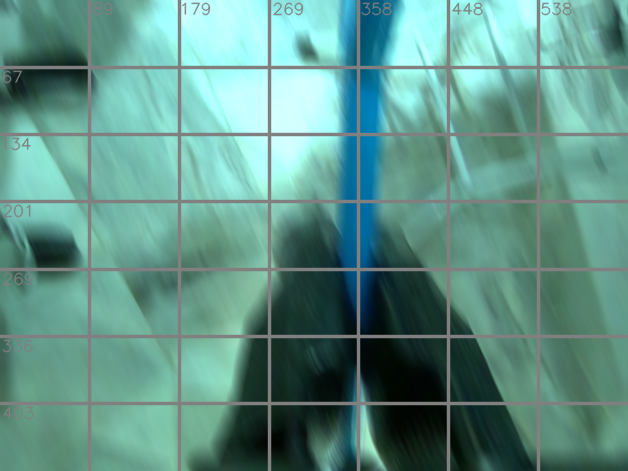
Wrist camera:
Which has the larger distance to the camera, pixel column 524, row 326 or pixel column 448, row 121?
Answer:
pixel column 524, row 326
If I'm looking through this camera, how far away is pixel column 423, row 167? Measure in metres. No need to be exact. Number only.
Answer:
0.97
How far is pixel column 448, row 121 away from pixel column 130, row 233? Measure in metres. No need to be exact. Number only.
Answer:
0.65
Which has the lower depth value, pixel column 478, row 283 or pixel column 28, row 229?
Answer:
pixel column 28, row 229
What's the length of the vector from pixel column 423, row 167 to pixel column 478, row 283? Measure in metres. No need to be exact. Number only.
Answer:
0.34
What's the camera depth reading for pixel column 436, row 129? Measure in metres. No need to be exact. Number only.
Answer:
0.99
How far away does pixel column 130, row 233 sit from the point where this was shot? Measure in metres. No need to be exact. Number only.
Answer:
0.72
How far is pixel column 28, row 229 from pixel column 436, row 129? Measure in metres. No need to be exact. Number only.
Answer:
0.88
